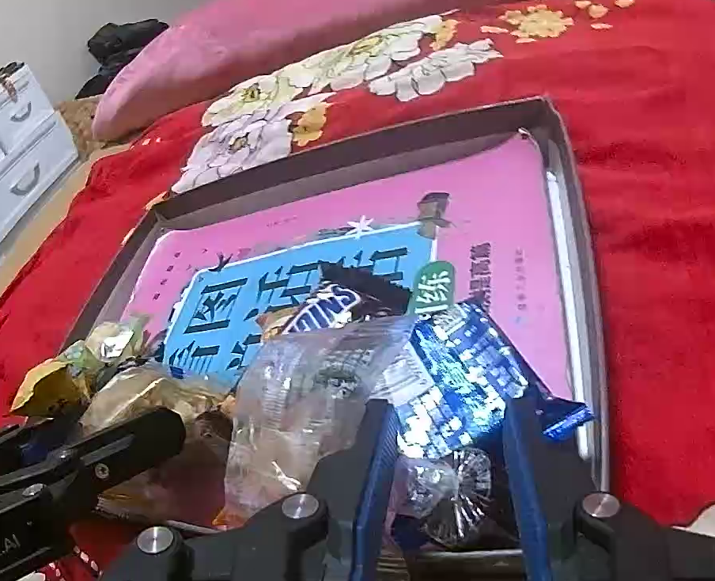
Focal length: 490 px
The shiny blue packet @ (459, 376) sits 13.5 cm from the camera.
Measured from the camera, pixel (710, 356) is 13.3 cm away.
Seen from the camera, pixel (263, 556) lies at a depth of 6.9 cm.
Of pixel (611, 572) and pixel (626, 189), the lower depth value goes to pixel (611, 572).
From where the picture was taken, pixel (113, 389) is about 18.3 cm away.
